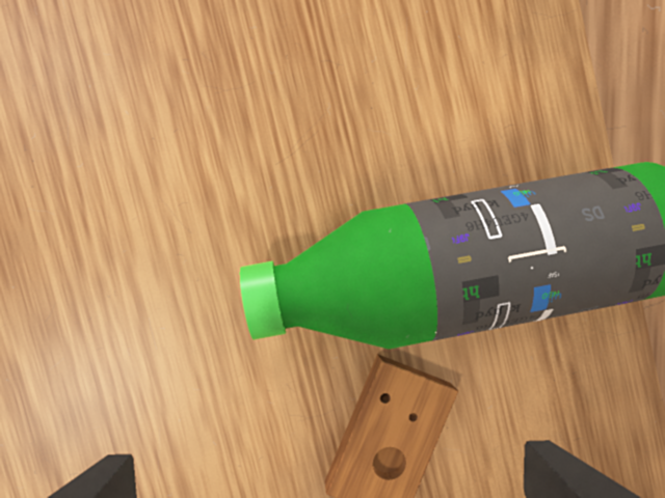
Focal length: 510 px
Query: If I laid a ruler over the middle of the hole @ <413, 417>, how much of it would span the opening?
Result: approx. 0.004 m
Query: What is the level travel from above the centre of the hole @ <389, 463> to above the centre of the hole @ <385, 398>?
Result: approx. 0.030 m
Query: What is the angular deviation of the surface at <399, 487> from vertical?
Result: approx. 90 deg
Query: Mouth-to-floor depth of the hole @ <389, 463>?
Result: approx. 0.007 m
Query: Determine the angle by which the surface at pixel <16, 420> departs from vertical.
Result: approx. 90 deg
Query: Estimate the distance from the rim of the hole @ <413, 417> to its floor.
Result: approx. 0.004 m
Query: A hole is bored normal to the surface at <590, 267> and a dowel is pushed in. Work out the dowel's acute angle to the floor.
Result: approx. 77 deg
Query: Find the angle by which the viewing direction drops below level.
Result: approx. 85 deg
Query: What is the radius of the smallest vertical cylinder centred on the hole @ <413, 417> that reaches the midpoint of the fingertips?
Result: approx. 0.052 m
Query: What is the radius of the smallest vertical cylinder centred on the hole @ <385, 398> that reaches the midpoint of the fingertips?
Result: approx. 0.036 m
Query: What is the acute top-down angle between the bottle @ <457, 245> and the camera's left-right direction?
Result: approx. 10 deg
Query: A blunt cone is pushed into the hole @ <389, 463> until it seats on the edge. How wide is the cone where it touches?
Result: approx. 0.015 m
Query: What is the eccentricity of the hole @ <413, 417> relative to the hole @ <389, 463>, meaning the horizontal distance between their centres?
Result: approx. 0.023 m
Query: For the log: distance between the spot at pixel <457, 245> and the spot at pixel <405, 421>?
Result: approx. 0.092 m
